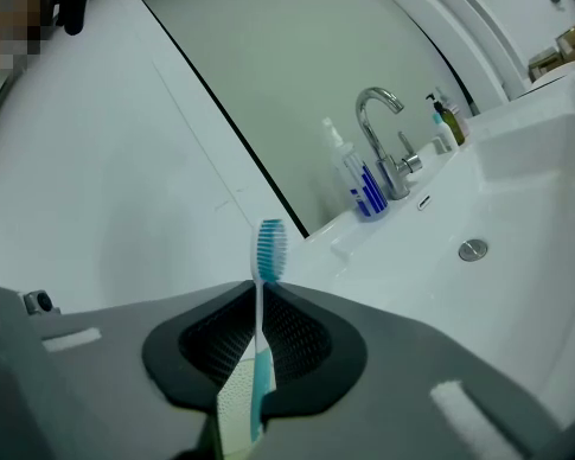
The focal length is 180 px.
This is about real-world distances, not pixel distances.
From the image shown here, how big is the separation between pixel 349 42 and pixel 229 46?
1.927ft

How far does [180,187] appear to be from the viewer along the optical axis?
0.40 meters

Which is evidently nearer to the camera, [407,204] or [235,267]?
[407,204]

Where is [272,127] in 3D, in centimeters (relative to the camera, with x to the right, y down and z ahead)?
(-4.9, -36.4, 57.1)

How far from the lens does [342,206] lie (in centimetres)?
63.9

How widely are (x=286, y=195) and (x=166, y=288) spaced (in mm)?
468

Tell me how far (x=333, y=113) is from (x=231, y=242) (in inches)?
23.92

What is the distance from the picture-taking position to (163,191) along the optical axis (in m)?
0.39

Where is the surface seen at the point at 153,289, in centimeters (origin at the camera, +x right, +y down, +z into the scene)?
(-36.6, 18.2, 41.9)

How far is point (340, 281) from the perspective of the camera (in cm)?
36.4

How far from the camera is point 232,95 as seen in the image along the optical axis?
53.0cm

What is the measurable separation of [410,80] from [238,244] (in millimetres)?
1156

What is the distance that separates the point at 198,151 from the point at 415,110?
3.228 ft

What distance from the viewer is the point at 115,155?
353 mm

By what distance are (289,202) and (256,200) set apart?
0.634 ft

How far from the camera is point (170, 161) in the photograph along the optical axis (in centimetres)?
38.8

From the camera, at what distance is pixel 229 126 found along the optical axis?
1.304ft

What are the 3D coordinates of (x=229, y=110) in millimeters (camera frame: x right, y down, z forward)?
(-205, -429, 536)

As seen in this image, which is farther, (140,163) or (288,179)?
(288,179)

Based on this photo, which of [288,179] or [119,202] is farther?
[288,179]

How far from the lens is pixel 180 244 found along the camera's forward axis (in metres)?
0.42
